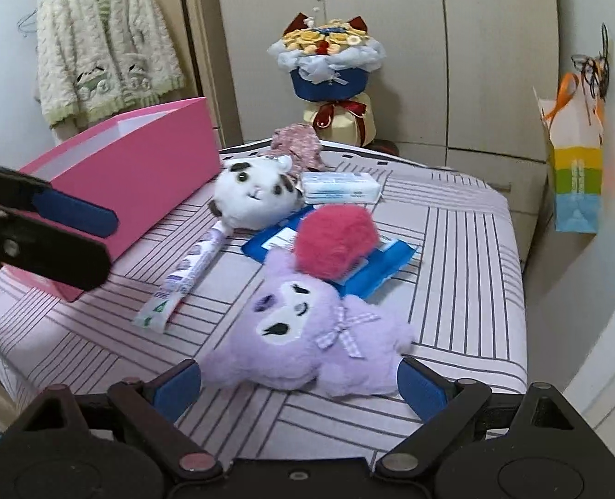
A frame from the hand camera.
The camera sees point <125, 221> at a depth of 32.1 cm.
Out of point <245, 266> and point <120, 64>, closest to the camera is point <245, 266>.
The scene depth at point <62, 68> is 79.2 cm.
Taking depth into account, point <336, 414> and point <201, 198> are 32.2 cm apart.
